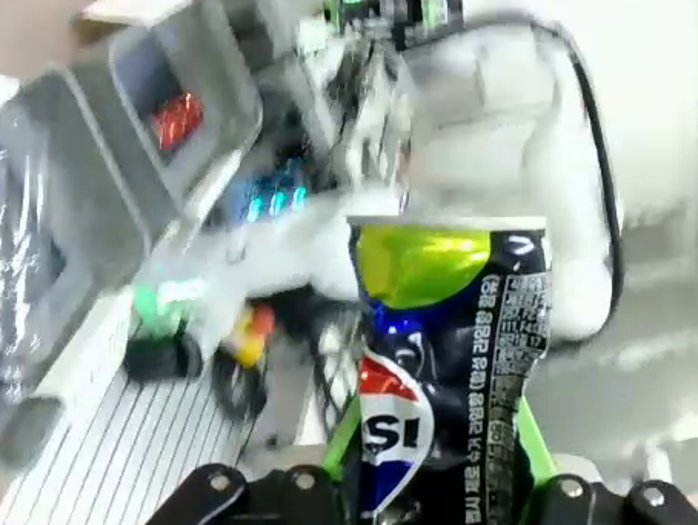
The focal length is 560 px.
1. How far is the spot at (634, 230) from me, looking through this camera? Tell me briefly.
303.7 cm, roughly.
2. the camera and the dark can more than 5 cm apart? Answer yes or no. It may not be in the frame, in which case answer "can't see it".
Yes
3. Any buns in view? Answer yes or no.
No
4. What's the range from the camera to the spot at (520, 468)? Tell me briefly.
Estimated at 11.8 cm.
